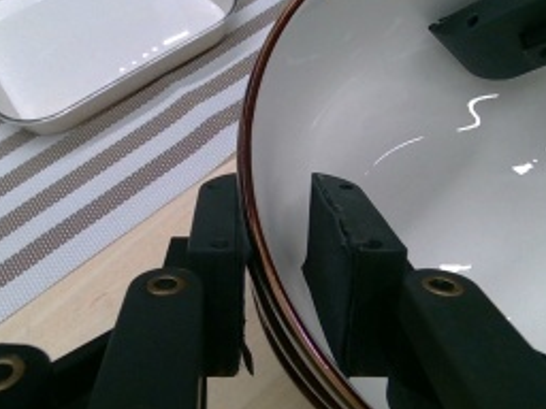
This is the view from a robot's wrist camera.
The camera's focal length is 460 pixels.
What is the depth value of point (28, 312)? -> 193mm
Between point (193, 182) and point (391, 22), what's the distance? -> 136mm
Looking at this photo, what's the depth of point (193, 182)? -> 222mm
